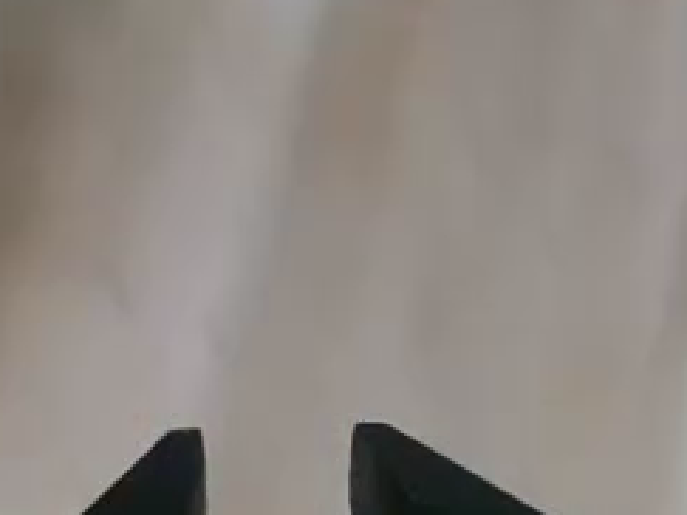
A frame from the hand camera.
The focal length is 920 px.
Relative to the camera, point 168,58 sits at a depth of 43 cm.
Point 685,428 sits 42 cm from the camera.
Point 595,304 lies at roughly 43 cm from the camera.
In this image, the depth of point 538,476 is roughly 41 cm.
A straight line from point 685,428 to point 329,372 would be 16 cm long.
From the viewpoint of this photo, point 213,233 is 41 cm away.
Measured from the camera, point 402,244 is 42 cm away.
